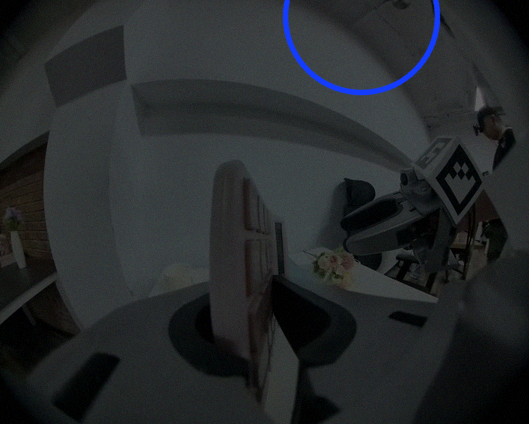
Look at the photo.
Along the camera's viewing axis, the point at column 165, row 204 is 48.2 cm out.
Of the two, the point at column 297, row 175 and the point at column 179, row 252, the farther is the point at column 297, row 175.
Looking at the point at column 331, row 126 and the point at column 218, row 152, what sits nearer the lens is the point at column 218, row 152.
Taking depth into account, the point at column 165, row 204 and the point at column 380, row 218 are 66.7 cm apart.
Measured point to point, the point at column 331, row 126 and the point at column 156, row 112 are 94.3 cm apart.
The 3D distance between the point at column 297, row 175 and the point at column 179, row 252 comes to 67.7 cm.
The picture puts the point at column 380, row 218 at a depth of 17.8 cm.
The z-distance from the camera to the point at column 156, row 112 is 41.0 cm.
